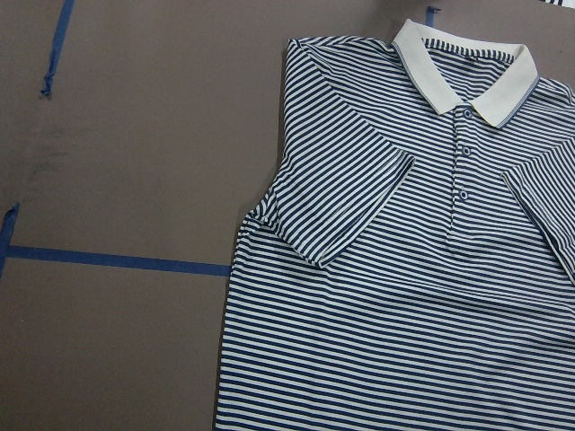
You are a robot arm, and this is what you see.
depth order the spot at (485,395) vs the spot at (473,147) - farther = spot at (473,147)
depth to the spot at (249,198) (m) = 0.400
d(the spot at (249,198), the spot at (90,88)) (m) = 0.186
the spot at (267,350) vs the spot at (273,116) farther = spot at (273,116)
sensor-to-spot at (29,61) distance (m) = 0.397
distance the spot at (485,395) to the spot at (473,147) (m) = 0.250
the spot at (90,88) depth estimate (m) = 0.401
